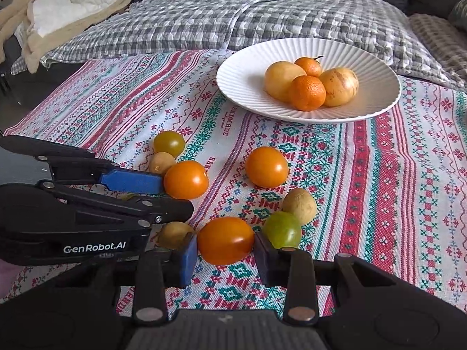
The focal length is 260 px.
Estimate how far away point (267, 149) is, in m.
0.207
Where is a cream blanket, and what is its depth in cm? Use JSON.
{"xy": [49, 11], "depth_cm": 82.6}
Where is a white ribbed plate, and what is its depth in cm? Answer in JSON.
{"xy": [241, 72], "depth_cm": 30.1}
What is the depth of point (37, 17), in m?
0.785
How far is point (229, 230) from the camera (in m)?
0.139
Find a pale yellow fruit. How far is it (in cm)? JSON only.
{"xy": [281, 72], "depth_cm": 25.6}
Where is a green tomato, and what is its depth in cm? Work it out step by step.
Location: (281, 227)
Edge pixels: (262, 229), (301, 229)
Span in pixels = 301 - 262 = 39 px
Real span ≈ 2.5 cm
Depth = focal length * real span / span in pixels = 260 * 2.5 / 39 = 16.7 cm
